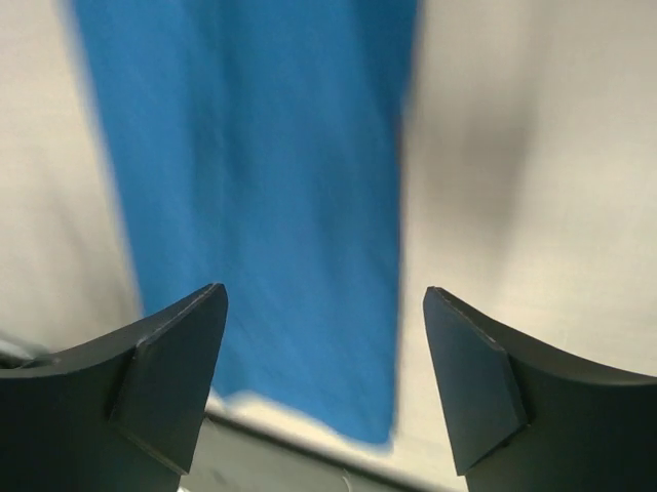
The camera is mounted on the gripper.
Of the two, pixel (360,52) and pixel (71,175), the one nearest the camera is pixel (360,52).
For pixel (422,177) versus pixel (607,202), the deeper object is pixel (422,177).
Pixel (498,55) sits 149 mm from the camera.
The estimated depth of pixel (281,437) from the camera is 297 mm.
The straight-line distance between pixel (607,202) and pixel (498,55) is 70 mm.
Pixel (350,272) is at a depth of 211 mm.
